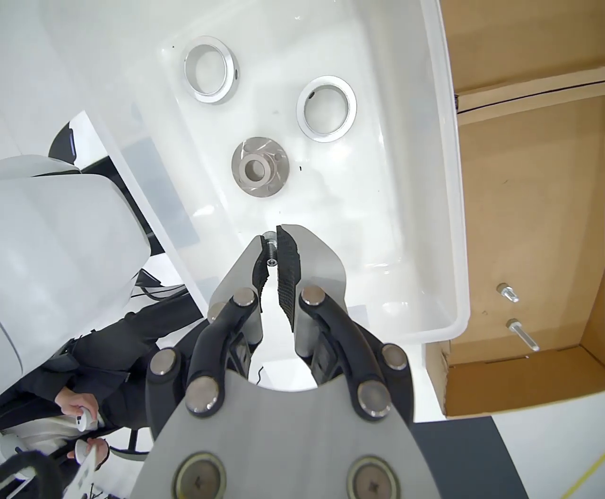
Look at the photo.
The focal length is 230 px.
Prompt: Which of the two, point (424, 62) or point (229, 167), is further from the camera?
Response: point (229, 167)

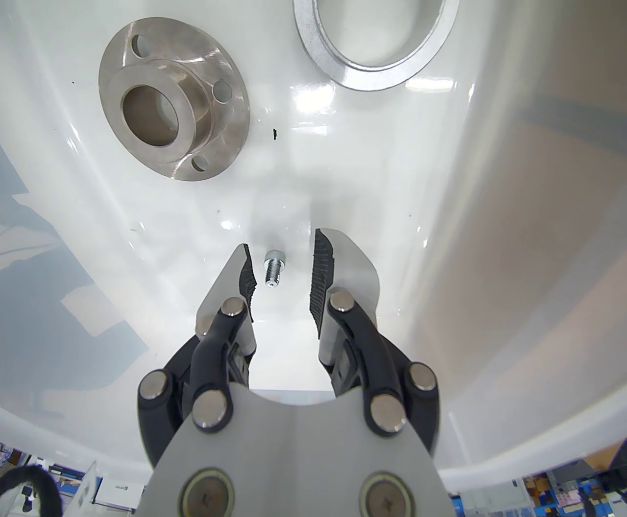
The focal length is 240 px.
Prompt: Which of the two, point (156, 447) or the flange seen at (214, 137), is further from the camera?
Response: the flange seen at (214, 137)

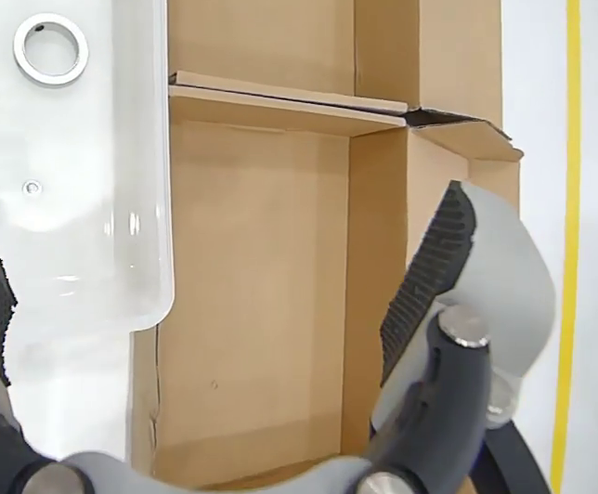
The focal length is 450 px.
Prompt: Which of the two, point (257, 385) or point (569, 68), is further from the camera?
Response: point (569, 68)

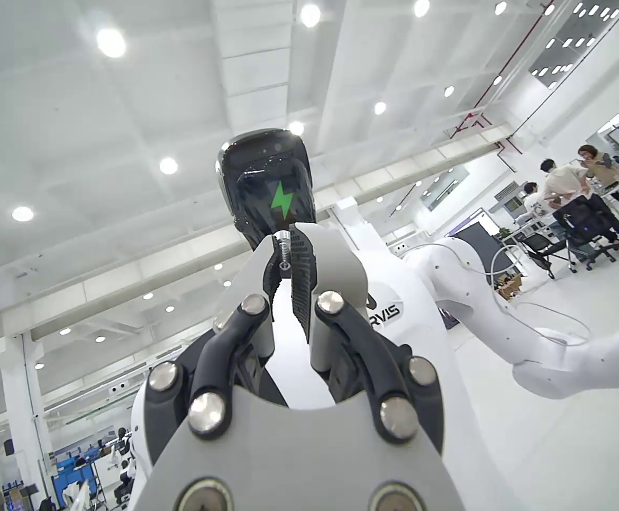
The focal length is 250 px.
Prompt: Which of the two, point (90, 142) or point (328, 142), is further from the camera?
Response: point (328, 142)

